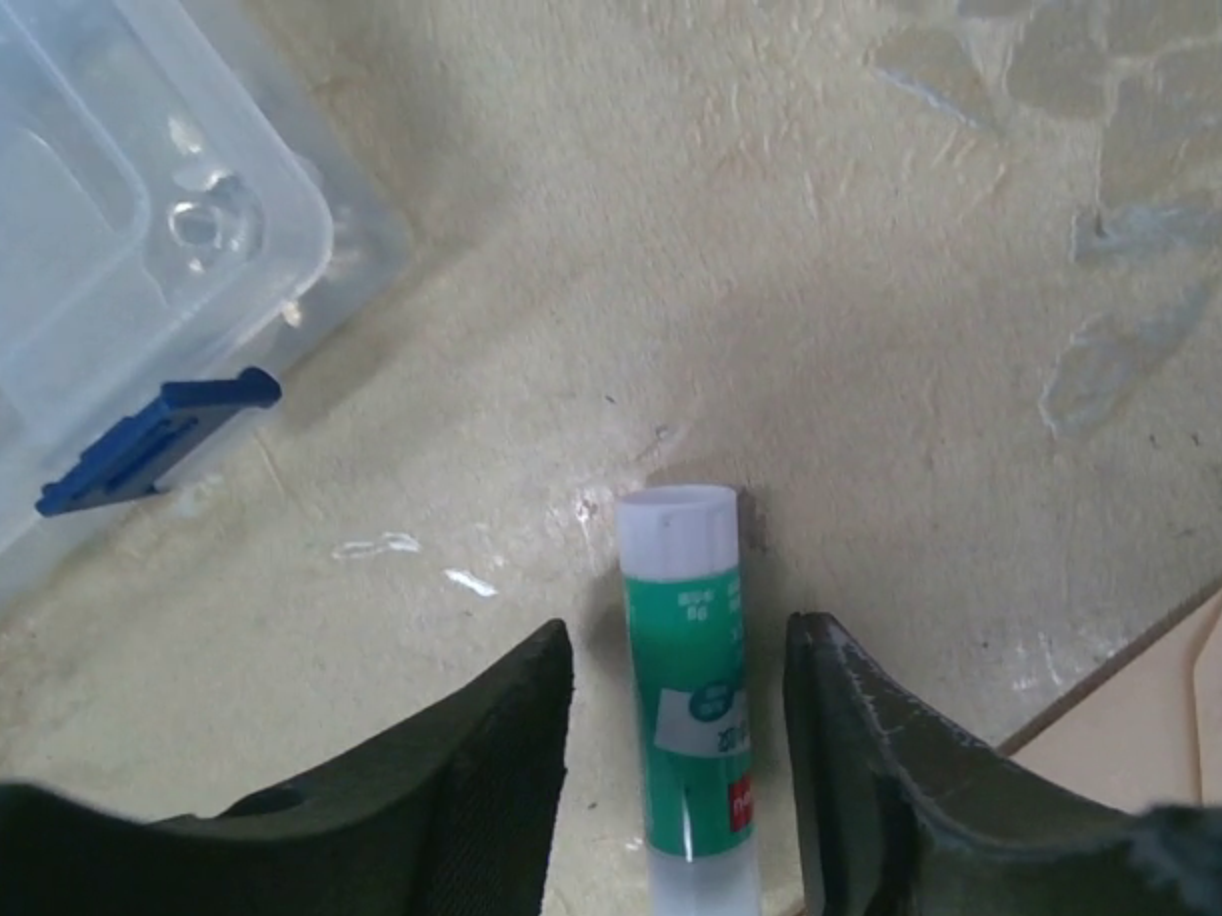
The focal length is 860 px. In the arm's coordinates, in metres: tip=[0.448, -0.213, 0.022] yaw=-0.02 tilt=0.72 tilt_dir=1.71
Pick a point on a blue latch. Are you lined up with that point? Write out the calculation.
Blue latch: at (149, 441)
Going straight down, the gripper lands at: (693, 628)
Offset right in the picture ~ -0.068 m
Offset up in the picture ~ 0.035 m
Picture right, in the arm's axes = (cos(yaw), sin(yaw)) = (cos(-0.02), sin(-0.02)) = (1.000, -0.020)
Picture up, in the arm's axes = (-sin(yaw), cos(yaw)) = (0.020, 1.000)
Move = offset right * picture right + offset up * picture up = -0.068 * (1.000, -0.020) + 0.035 * (0.020, 1.000) = (-0.067, 0.036) m
Target = tip + move = (0.448, -0.213) + (-0.067, 0.036) = (0.381, -0.177) m
Distance to move = sqrt((-0.067)**2 + 0.036**2) = 0.076 m
Lined up (within 0.02 m)? 0.076 >= 0.02, so no
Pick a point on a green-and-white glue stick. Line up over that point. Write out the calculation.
Green-and-white glue stick: at (693, 701)
Going straight down, the gripper lands at: (693, 628)
Offset right in the picture ~ 0.002 m
Offset up in the picture ~ -0.008 m
Picture right, in the arm's axes = (cos(yaw), sin(yaw)) = (cos(-0.02), sin(-0.02)) = (1.000, -0.020)
Picture up, in the arm's axes = (-sin(yaw), cos(yaw)) = (0.020, 1.000)
Move = offset right * picture right + offset up * picture up = 0.002 * (1.000, -0.020) + (-0.008) * (0.020, 1.000) = (0.002, -0.008) m
Target = tip + move = (0.448, -0.213) + (0.002, -0.008) = (0.450, -0.221) m
Distance to move = sqrt(0.002**2 + (-0.008)**2) = 0.008 m
Lined up already (within 0.02 m)? 0.008 < 0.02, so yes
